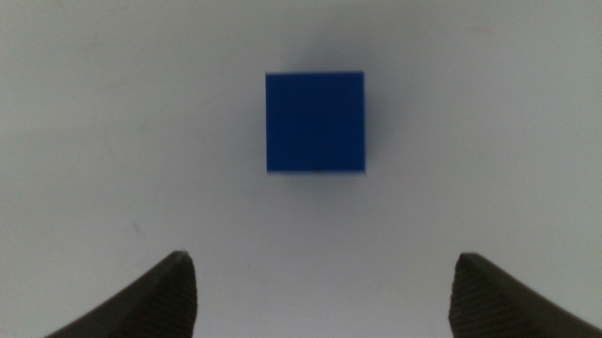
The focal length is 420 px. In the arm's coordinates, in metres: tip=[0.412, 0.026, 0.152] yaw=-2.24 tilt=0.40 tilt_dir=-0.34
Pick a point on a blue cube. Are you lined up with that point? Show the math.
Blue cube: at (314, 99)
Spot straight below the gripper: (343, 224)
Error right in the picture ~ -0.013 m
Error up in the picture ~ 0.070 m
Picture right, in the arm's axes = (cos(yaw), sin(yaw)) = (cos(-2.24), sin(-2.24)) = (-0.620, -0.784)
Picture up, in the arm's axes = (-sin(yaw), cos(yaw)) = (0.784, -0.620)
Move = error right * picture right + error up * picture up = -0.013 * (-0.620, -0.784) + 0.070 * (0.784, -0.620) = (0.063, -0.033) m
New position = tip + move = (0.412, 0.026) + (0.063, -0.033) = (0.475, -0.007) m
Length of the move = sqrt(0.063**2 + (-0.033)**2) = 0.071 m
Lined up (within 0.02 m)? 0.071 >= 0.02, so no
